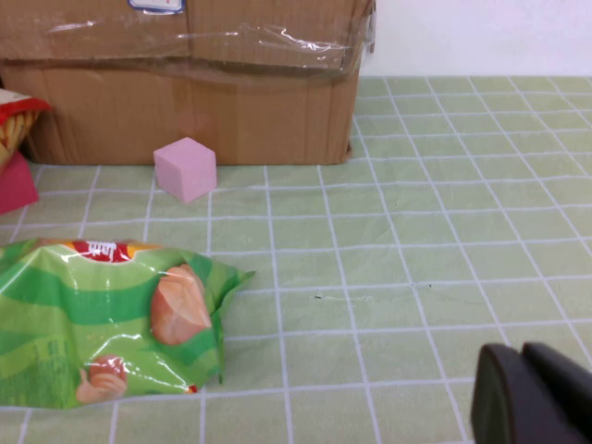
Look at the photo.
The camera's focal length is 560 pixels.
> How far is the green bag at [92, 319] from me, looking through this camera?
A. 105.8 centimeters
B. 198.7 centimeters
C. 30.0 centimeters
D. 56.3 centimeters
C.
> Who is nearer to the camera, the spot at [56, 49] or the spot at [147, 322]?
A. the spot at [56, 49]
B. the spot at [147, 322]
B.
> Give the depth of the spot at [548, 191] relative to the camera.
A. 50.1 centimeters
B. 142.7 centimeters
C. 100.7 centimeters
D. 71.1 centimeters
A.
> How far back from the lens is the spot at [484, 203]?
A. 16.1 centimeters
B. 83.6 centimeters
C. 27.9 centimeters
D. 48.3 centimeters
D.
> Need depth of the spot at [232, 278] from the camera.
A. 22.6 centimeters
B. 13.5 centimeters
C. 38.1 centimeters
C.
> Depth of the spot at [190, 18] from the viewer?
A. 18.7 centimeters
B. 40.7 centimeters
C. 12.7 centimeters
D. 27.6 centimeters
B.
